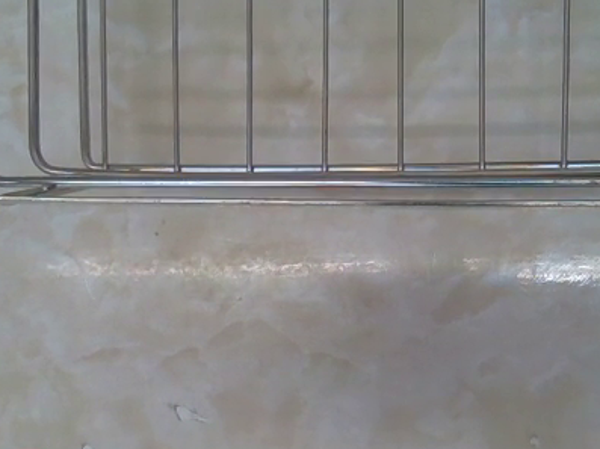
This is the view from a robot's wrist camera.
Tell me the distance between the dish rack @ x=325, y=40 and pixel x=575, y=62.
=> Approx. 10.3 centimetres
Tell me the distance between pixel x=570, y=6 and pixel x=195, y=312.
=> Approx. 20.3 centimetres
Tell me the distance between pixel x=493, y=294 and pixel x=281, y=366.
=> Approx. 9.6 centimetres
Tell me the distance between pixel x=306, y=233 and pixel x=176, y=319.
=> Approx. 7.1 centimetres
